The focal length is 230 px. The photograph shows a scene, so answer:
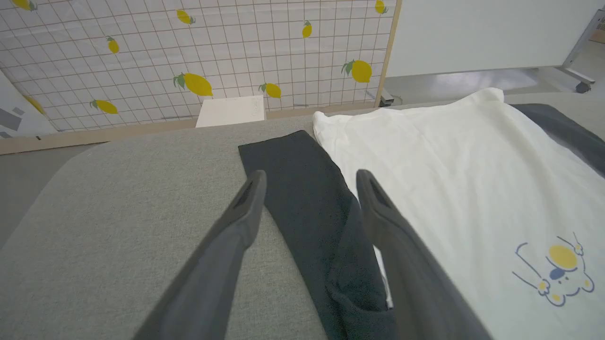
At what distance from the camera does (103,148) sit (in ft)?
1.26

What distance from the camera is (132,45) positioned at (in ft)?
2.29

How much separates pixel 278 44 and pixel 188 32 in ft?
0.90

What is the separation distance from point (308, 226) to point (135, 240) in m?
0.19

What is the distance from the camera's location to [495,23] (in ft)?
3.17

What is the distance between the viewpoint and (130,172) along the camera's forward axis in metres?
0.33

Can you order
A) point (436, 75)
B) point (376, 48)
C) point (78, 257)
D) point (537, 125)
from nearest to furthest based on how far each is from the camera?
point (78, 257) < point (537, 125) < point (376, 48) < point (436, 75)

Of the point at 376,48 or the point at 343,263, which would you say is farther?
the point at 376,48

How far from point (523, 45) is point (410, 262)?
1.54 metres

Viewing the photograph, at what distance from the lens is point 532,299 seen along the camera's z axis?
0.19m

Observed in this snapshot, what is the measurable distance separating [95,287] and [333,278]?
0.762 feet

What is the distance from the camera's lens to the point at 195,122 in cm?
92.5

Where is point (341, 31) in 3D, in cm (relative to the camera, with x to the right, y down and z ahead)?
(13.7, -42.9, 76.3)

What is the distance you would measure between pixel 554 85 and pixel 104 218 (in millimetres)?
1886

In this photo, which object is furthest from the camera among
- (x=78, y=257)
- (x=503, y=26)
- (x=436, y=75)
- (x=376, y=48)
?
(x=436, y=75)

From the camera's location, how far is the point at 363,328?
18.4 centimetres

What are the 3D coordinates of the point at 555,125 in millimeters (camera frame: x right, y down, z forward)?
(421, -60, 361)

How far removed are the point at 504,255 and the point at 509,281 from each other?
2.5cm

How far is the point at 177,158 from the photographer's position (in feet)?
1.13

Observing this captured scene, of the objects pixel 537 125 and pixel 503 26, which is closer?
pixel 537 125

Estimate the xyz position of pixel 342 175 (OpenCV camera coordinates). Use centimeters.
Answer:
(5.4, 1.7, 29.7)

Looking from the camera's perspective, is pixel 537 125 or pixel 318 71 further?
pixel 318 71

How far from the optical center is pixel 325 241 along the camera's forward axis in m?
0.24
